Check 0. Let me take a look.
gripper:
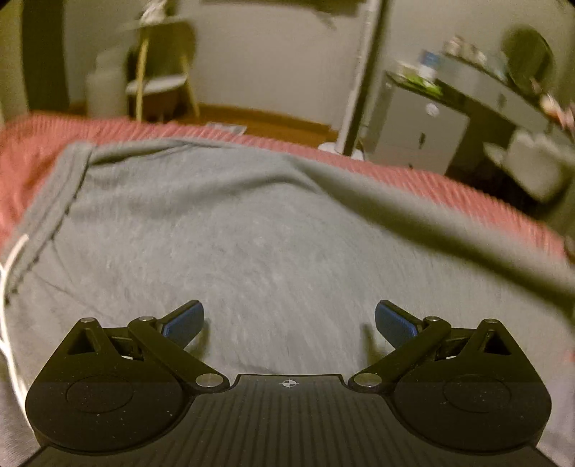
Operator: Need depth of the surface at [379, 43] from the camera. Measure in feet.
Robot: 3.6 feet
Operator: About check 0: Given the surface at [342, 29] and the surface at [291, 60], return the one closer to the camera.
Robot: the surface at [342, 29]
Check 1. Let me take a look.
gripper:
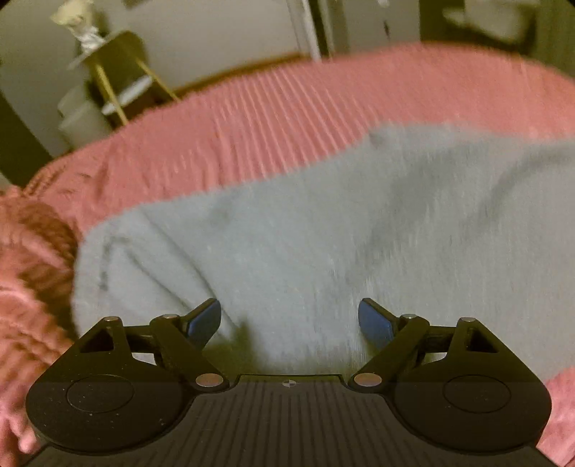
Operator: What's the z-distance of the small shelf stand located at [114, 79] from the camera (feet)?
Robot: 3.9 feet
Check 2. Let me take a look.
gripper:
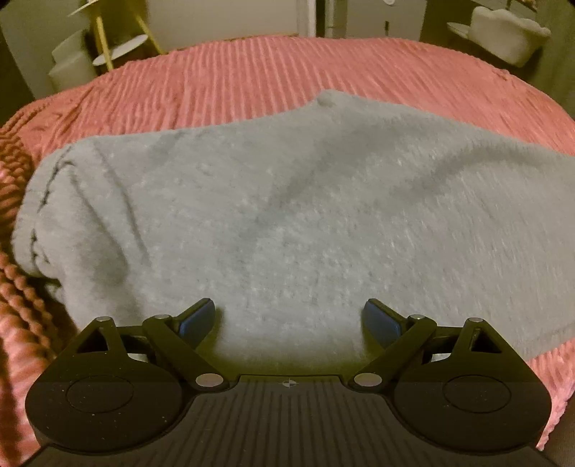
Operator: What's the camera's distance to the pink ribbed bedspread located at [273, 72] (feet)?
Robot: 1.0 feet
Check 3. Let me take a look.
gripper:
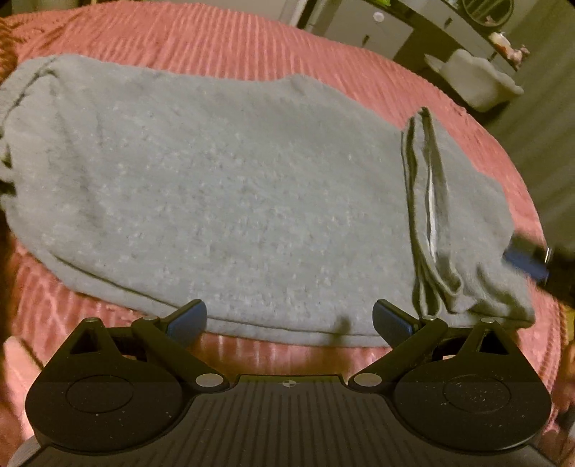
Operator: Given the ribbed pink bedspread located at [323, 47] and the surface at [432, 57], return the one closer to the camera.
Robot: the ribbed pink bedspread located at [323, 47]
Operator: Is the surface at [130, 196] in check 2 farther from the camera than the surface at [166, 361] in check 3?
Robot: yes
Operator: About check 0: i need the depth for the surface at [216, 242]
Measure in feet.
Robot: 0.8 feet
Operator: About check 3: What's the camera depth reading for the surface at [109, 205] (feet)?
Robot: 0.5 feet
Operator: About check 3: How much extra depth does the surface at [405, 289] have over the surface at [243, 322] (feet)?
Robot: 0.2 feet
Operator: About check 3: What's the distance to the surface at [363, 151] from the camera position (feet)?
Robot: 0.9 feet
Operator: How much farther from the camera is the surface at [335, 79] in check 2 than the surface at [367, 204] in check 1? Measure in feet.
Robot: 0.3 feet
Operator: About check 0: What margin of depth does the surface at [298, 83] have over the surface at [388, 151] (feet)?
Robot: 0.7 feet
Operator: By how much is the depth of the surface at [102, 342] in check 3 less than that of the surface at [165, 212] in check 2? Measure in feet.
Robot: 0.4 feet
